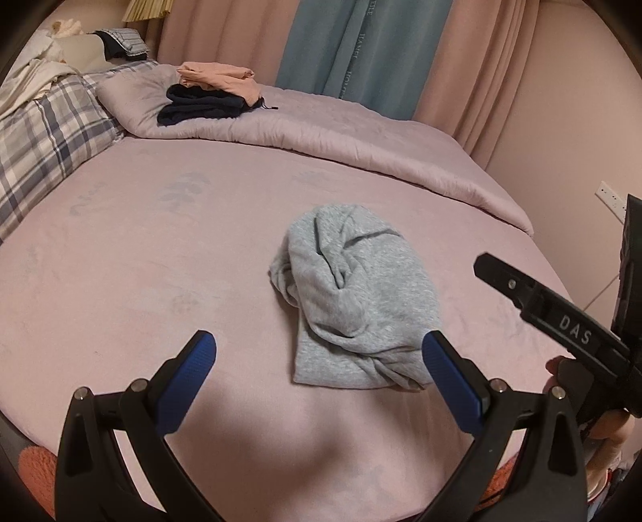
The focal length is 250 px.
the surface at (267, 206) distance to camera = 425 mm
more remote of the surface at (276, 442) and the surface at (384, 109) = The surface at (384, 109)
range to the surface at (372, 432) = 198 mm
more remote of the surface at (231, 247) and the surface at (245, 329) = The surface at (231, 247)
